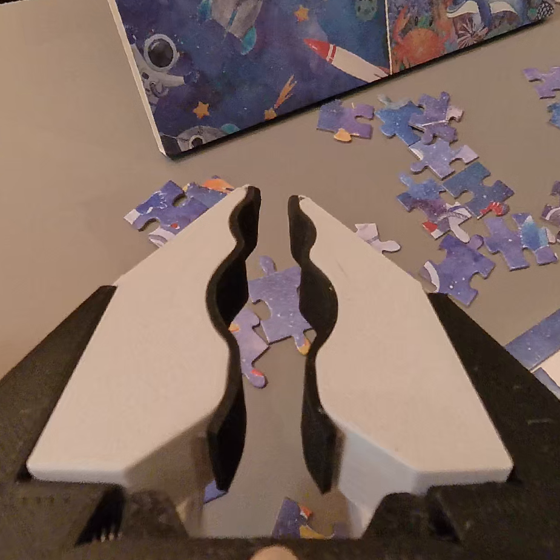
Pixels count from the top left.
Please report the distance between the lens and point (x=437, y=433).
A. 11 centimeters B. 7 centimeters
B
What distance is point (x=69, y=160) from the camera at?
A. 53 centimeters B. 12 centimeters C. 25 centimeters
C
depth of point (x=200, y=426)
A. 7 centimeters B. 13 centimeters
A
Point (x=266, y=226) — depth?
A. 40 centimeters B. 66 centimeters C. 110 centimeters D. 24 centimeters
D
